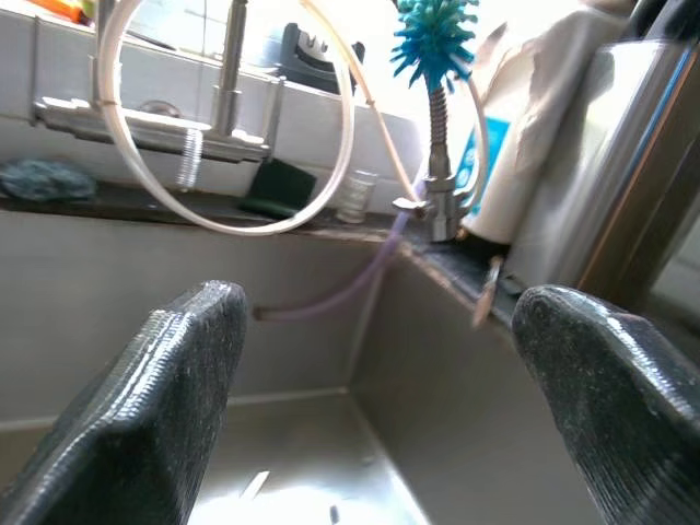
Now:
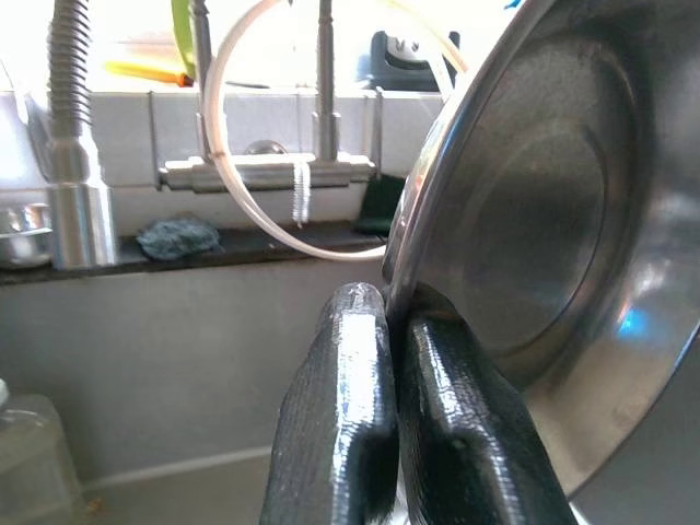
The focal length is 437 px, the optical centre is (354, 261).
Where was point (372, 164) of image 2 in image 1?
[266, 147]
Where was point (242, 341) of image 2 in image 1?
[105, 298]
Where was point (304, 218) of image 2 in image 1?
[190, 185]
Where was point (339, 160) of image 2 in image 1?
[234, 136]
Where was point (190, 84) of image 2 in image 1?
[86, 23]
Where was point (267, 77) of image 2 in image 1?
[173, 38]
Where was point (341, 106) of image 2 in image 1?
[244, 85]
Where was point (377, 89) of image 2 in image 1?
[281, 77]
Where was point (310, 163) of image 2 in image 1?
[204, 132]
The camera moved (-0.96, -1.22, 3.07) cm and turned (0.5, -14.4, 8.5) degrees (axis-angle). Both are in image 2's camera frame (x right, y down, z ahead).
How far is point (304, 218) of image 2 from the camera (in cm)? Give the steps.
Match in image 1: (190, 185)
Lens distortion: small
Without the rotation = (190, 185) rotated by (-0.5, 14.4, -8.5) degrees = (298, 209)
Shift in y = 209 − 218 = -9 px, too small to triangulate
Depth ≈ 35.5 cm
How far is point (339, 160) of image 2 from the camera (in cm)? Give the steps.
Match in image 1: (234, 136)
Lens distortion: small
Without the rotation = (234, 136) rotated by (-0.5, 14.4, -8.5) degrees = (331, 155)
Shift in x = 331 − 339 = -8 px, too small to triangulate
Depth ≈ 38.7 cm
